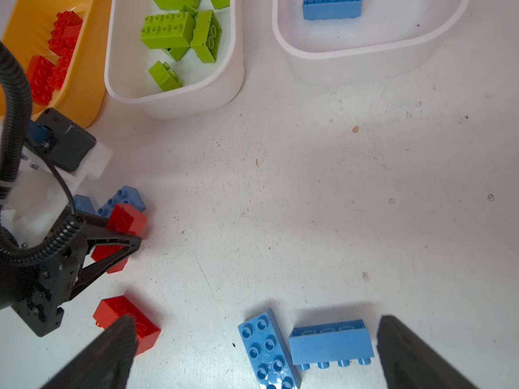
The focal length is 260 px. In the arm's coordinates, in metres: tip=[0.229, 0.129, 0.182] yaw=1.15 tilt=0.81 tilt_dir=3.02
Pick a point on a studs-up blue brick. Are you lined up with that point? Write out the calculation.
Studs-up blue brick: pixel (277, 375)
Where the gripper would land if lowered straight down: (304, 288)
Gap right in the image ≈ -0.025 m
Gap up in the image ≈ -0.065 m
Image right, in the arm's axes = (cos(yaw), sin(yaw)) = (cos(1.15), sin(1.15)) = (0.408, 0.913)
Image up, in the arm's axes = (-sin(yaw), cos(yaw)) = (-0.913, 0.408)
Move = gap right * image right + gap up * image up = -0.025 * (0.408, 0.913) + (-0.065) * (-0.913, 0.408) = (0.049, -0.049) m
Target = tip + move = (0.229, 0.129) + (0.049, -0.049) = (0.278, 0.080) m
Distance to move = sqrt(0.049^2 + (-0.049)^2) = 0.069 m
Lined up (within 0.02 m)? 0.069 >= 0.02, so no
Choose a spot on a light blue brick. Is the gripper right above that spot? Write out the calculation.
Light blue brick: pixel (129, 193)
Where the gripper would land if lowered straight down: (304, 288)
Gap right in the image ≈ -0.198 m
Gap up in the image ≈ 0.100 m
Image right, in the arm's axes = (cos(yaw), sin(yaw)) = (cos(1.15), sin(1.15)) = (0.408, 0.913)
Image up, in the arm's axes = (-sin(yaw), cos(yaw)) = (-0.913, 0.408)
Move = gap right * image right + gap up * image up = -0.198 * (0.408, 0.913) + 0.100 * (-0.913, 0.408) = (-0.172, -0.140) m
Target = tip + move = (0.229, 0.129) + (-0.172, -0.140) = (0.057, -0.011) m
Distance to move = sqrt((-0.172)^2 + (-0.140)^2) = 0.222 m
Lined up (within 0.02 m)? 0.222 >= 0.02, so no
